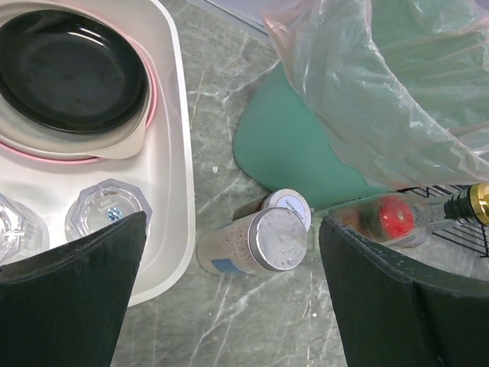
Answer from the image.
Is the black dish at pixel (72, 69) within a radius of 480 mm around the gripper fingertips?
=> yes
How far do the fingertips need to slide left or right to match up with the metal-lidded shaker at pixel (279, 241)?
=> 37 mm to the right
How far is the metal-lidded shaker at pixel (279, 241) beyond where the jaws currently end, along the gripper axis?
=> about 49 mm
